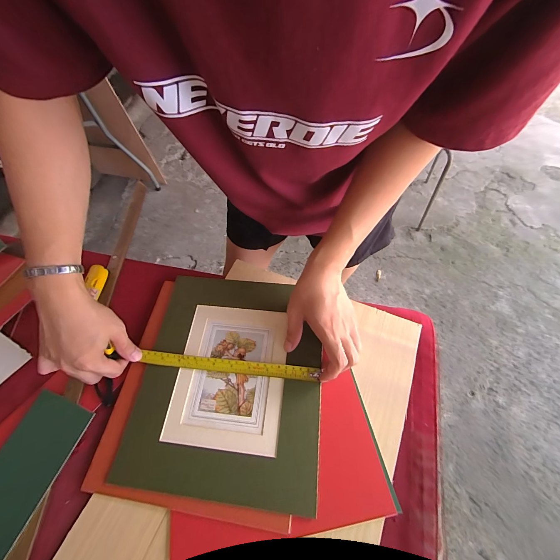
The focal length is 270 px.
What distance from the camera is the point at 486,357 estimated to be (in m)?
1.090

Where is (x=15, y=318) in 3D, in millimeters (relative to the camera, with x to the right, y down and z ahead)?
(-428, 63, 433)

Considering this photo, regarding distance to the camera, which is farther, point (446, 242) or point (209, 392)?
point (446, 242)

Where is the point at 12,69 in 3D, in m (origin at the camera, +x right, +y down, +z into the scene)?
(-0.248, -0.196, 0.249)

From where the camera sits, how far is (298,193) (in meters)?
0.350

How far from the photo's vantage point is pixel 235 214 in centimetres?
59.2

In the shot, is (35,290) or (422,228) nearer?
(35,290)

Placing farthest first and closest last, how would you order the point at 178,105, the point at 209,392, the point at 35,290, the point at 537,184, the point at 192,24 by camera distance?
the point at 537,184 > the point at 209,392 > the point at 35,290 > the point at 178,105 > the point at 192,24

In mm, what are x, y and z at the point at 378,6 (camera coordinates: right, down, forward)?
(56, -156, 153)

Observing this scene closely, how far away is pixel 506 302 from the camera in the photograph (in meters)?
1.196

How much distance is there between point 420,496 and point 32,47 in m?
0.591

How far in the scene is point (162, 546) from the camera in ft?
0.955

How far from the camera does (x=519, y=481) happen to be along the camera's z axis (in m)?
0.893

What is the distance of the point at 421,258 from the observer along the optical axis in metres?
1.351

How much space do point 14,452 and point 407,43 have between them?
2.010 feet

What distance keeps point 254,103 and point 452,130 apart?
18.7 centimetres

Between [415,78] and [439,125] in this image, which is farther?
[439,125]

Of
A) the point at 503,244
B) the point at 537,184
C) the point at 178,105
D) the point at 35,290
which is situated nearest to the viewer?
the point at 178,105

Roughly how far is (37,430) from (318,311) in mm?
435

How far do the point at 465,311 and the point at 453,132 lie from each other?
1.188 meters

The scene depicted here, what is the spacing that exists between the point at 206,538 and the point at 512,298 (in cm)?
145.9

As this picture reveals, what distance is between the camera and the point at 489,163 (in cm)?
161.2

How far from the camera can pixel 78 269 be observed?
0.317m
